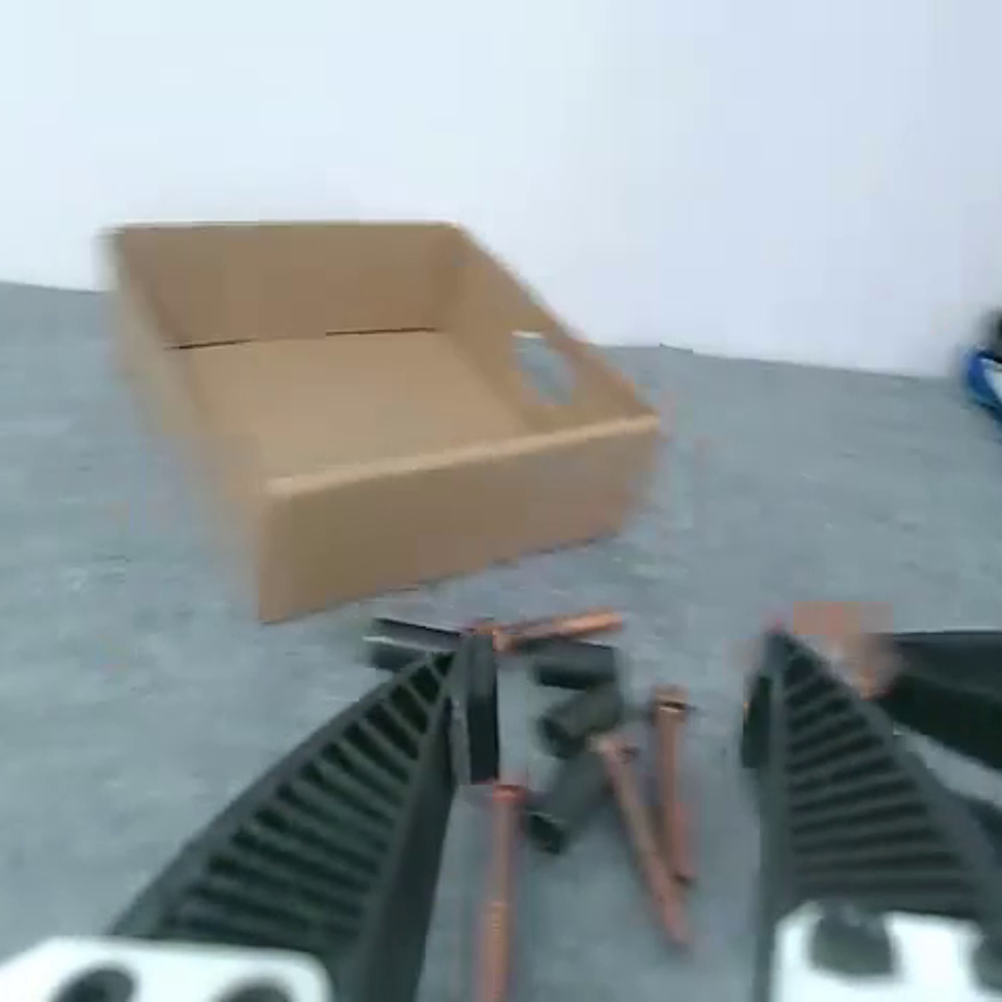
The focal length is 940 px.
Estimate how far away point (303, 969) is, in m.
0.073
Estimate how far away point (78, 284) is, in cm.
49.2
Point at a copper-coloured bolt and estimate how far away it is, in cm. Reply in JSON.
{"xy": [506, 798], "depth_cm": 31.4}
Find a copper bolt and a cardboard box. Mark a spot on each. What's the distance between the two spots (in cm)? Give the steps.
Copper bolt: pixel (612, 750), depth: about 34.1 cm
Cardboard box: pixel (343, 366), depth: about 49.7 cm
Offset in the image plane: about 20.9 cm
Depth offset = 49.7 - 34.1 = 15.6 cm
Distance = sqrt(offset in the image plane^2 + depth offset^2) = sqrt(20.9^2 + 15.6^2) = 26.1 cm
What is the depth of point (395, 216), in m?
0.523
